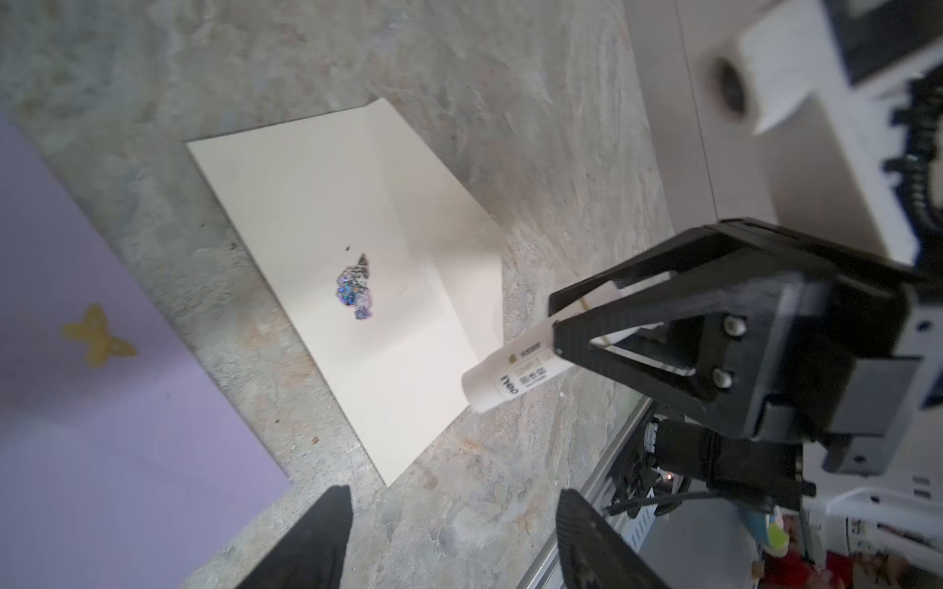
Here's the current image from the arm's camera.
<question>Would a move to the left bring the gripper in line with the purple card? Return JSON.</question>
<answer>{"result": true}</answer>
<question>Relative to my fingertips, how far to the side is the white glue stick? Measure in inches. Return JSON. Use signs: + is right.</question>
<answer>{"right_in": 1.4}</answer>
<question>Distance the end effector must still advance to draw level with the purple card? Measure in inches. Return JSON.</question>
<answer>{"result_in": 1.8}</answer>
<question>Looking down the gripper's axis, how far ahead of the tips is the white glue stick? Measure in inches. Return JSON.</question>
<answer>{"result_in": 2.8}</answer>
